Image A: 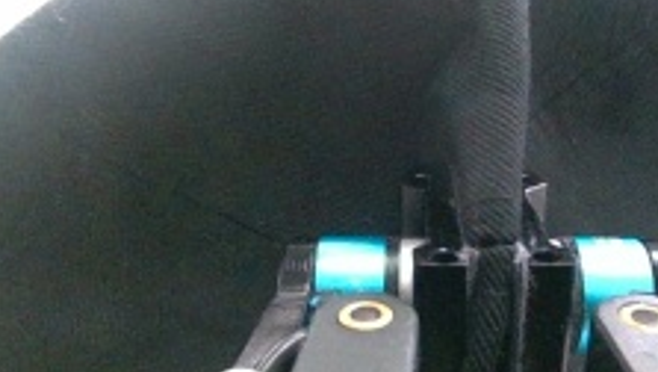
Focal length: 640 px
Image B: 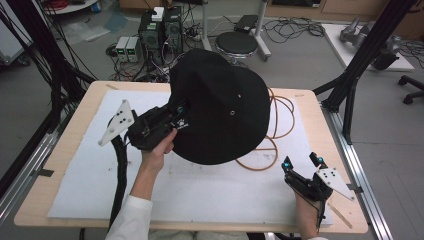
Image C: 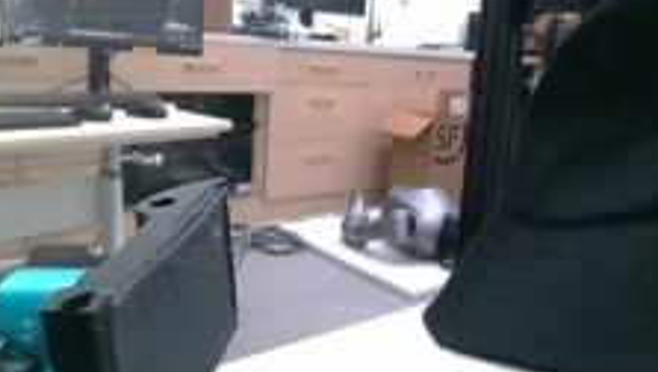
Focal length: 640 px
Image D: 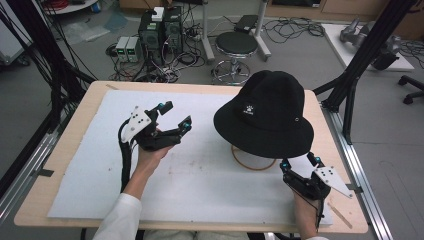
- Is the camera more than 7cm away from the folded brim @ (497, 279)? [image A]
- yes
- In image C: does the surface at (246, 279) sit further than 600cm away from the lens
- no
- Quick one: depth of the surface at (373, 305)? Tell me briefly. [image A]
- 7.9cm or so.
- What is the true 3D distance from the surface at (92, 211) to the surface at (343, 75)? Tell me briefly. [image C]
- 158.3cm
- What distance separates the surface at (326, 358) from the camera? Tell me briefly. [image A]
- The camera is 6.9cm from the surface at (326, 358).
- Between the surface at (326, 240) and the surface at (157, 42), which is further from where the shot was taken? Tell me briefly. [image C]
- The surface at (326, 240), it's more distant.
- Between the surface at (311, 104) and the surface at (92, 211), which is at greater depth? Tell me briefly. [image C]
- The surface at (311, 104) is further away.
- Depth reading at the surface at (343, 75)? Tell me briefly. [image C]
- The surface at (343, 75) sits about 323.0cm away.
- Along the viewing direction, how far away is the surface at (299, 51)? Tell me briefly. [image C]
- The camera is 304.2cm from the surface at (299, 51).
